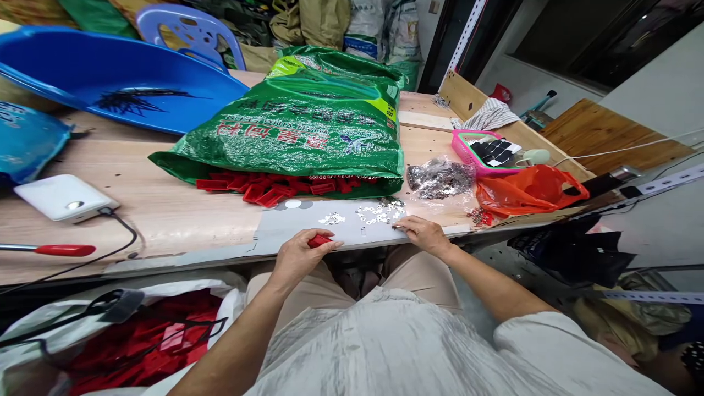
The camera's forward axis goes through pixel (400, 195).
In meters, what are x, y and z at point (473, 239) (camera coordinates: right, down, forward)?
(0.346, 0.275, 0.832)

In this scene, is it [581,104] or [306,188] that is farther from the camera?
[581,104]

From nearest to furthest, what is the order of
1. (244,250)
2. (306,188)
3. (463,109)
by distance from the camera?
(244,250)
(306,188)
(463,109)

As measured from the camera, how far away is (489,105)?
2.386ft

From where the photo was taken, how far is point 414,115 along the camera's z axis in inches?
33.13

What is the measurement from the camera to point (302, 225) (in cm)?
38.5

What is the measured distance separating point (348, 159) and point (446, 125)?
56.5 centimetres

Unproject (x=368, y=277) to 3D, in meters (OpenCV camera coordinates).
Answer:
(-0.157, 0.528, 0.851)

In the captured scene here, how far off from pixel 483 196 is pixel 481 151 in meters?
0.223

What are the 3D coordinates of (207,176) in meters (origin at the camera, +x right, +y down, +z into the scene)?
(-0.447, -0.059, 0.405)

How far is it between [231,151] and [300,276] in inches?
15.32

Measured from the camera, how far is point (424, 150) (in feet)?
2.220

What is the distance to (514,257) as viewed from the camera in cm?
112.4

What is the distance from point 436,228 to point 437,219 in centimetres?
9.2

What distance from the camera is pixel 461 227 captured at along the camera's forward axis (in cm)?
45.8

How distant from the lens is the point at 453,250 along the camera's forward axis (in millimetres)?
350

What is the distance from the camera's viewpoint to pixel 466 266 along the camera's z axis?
0.332m

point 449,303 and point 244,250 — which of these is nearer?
point 244,250

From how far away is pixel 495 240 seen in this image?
2.563ft

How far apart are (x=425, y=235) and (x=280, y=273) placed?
0.827ft

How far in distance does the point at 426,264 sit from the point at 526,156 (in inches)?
19.04

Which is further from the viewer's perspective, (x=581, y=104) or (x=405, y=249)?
(x=581, y=104)

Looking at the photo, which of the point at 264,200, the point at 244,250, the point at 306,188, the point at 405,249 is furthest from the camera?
the point at 405,249
